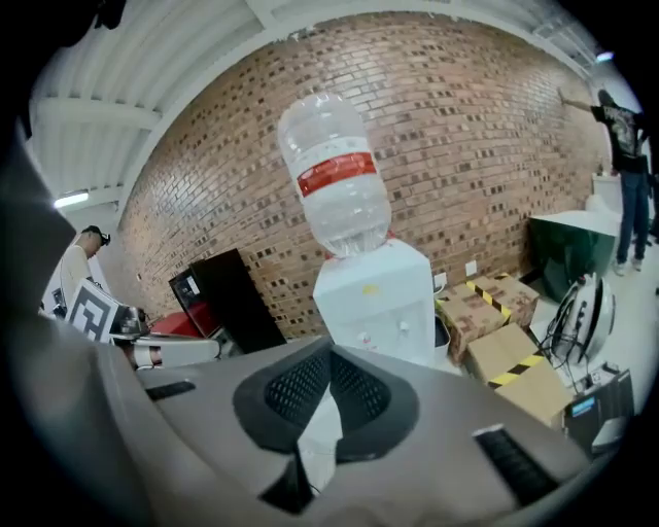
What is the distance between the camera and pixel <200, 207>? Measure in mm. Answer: approx. 963 mm
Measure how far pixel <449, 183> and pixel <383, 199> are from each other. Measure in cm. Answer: approx. 71.3 cm
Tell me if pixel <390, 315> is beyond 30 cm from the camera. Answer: yes
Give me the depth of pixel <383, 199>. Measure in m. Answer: approx. 0.354 m
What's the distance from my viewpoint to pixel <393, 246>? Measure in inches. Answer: approx. 16.8 in
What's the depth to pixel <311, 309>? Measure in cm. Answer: approx. 111.1 cm
